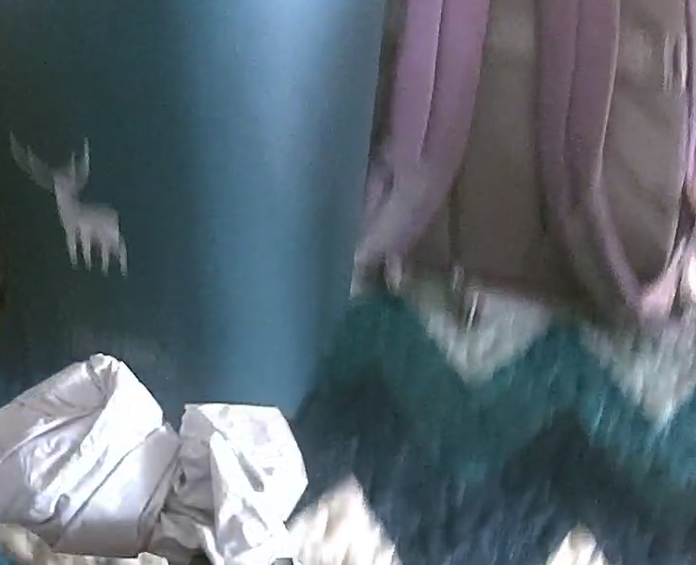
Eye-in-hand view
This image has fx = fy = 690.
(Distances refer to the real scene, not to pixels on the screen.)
distance the point at x=470, y=123 to the point at x=227, y=427	428 millimetres
deeper of the point at x=17, y=451 and the point at x=380, y=453	The point at x=380, y=453
closer: the point at x=227, y=427 or the point at x=470, y=123	The point at x=227, y=427
the point at x=650, y=269 camera distance	525 millimetres
the point at x=332, y=123 distance from lens	321 millimetres
depth of the point at x=659, y=502	412 millimetres
